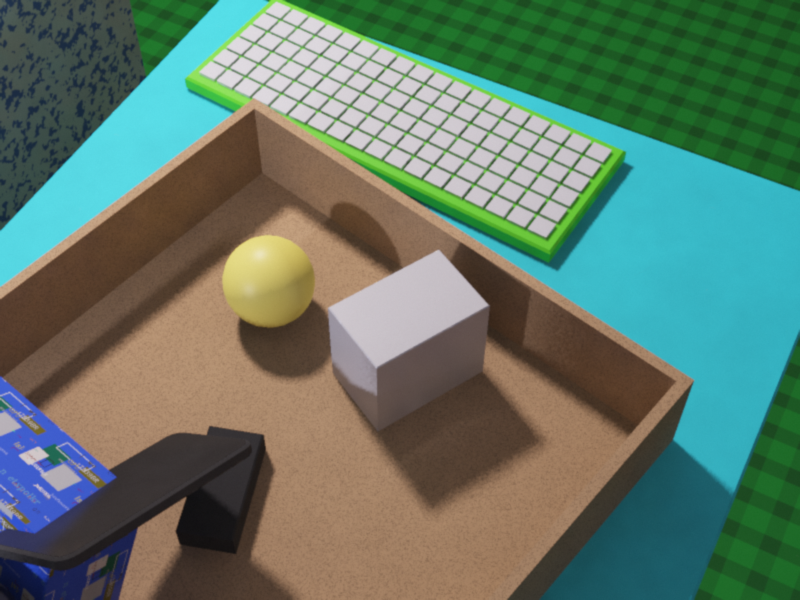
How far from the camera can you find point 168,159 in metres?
1.008

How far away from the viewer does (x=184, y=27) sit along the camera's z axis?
232.9 cm

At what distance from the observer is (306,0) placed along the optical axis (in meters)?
2.378

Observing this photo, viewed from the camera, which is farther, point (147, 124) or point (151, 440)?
point (147, 124)

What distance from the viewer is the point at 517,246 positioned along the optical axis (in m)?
0.949

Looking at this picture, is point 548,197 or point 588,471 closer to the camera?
point 588,471

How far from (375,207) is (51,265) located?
0.775ft

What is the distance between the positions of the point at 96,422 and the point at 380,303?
0.218 metres

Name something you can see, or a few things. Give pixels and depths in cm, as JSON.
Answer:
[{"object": "ball", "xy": [268, 281], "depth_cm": 85.3}, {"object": "phone", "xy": [127, 499], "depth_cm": 69.8}]

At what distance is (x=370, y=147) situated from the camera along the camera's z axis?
99.4 centimetres

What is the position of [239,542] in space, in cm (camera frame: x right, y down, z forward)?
(-10.5, 15.8, 79.5)

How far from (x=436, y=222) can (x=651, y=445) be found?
0.217 metres

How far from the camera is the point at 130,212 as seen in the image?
887mm

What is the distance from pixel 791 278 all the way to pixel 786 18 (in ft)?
5.169

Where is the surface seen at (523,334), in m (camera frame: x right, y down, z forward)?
(0.089, 0.025, 0.879)

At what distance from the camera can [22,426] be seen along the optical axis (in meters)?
0.746

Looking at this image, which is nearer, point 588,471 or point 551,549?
point 551,549

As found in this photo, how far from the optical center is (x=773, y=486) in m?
1.738
